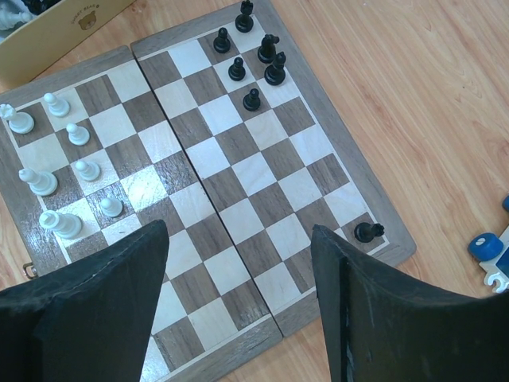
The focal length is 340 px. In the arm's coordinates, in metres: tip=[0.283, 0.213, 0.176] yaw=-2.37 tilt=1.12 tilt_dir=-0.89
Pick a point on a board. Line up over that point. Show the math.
Board: at (289, 179)
Spot straight below the gripper: (219, 249)
Offset right in the image ≈ 0.059 m
Offset up in the image ≈ 0.061 m
Image right, in the arm's axes = (cos(yaw), sin(yaw)) = (cos(-2.37), sin(-2.37)) = (-0.717, -0.697)
Image up, in the arm's axes = (-sin(yaw), cos(yaw)) = (0.697, -0.717)
Move = offset right × image right + offset up × image up = 0.059 × (-0.717, -0.697) + 0.061 × (0.697, -0.717) = (0.000, -0.085) m
Goal = tip + move = (0.283, 0.213) + (0.000, -0.085) = (0.283, 0.128) m
Distance to move = √(0.000² + (-0.085)²) = 0.085 m
Already lined up (within 0.02 m)? 0.085 ≥ 0.02, so no
